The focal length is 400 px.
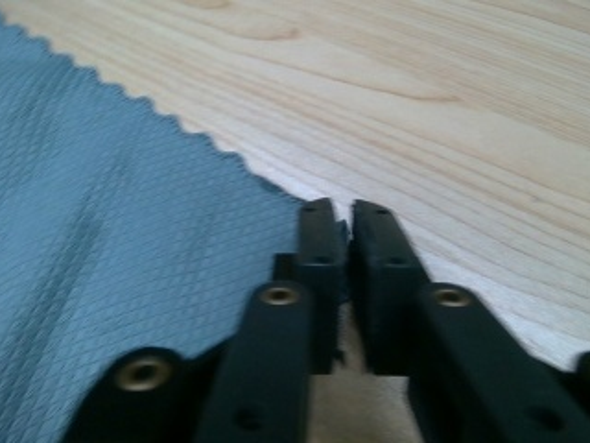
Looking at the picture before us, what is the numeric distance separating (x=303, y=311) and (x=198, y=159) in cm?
6.6

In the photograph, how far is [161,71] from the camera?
0.148 metres

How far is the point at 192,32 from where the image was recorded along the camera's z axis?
0.157 m

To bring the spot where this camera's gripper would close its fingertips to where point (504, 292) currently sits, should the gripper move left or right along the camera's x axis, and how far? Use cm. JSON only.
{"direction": "right", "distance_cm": 4.4}

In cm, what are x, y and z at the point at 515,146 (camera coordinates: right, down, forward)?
(7.1, -2.4, 12.6)

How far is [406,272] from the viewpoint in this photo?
2.92 inches

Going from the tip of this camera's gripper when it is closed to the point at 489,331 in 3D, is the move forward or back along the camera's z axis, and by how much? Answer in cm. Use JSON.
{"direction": "back", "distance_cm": 5.1}

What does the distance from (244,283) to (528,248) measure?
0.080m

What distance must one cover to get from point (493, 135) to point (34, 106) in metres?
0.149

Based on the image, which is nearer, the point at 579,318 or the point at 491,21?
the point at 579,318

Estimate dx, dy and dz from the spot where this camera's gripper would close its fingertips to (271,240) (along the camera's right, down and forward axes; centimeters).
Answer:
(-1.8, -0.4, -1.1)

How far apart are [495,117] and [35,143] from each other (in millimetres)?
146

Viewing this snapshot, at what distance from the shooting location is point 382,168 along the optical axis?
125 mm

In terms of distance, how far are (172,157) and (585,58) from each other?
149 mm

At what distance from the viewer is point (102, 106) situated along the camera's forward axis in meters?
0.132

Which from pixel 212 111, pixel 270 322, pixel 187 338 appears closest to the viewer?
pixel 270 322

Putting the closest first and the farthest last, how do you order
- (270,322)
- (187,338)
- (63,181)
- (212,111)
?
(270,322) < (187,338) < (63,181) < (212,111)

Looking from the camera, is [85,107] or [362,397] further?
[85,107]

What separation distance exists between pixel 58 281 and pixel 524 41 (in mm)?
172

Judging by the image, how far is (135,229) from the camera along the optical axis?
10.4cm

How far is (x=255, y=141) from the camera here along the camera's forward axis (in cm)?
13.2

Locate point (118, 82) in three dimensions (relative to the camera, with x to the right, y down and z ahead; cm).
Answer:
(-6.4, -5.0, 14.7)

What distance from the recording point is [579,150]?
12.5 cm

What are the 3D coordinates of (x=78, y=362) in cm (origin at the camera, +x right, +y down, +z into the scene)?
(-4.8, 3.1, 8.9)

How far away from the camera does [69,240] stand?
0.102 m

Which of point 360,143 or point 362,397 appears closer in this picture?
point 362,397

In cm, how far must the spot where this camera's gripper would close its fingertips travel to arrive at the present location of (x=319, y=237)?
2.8
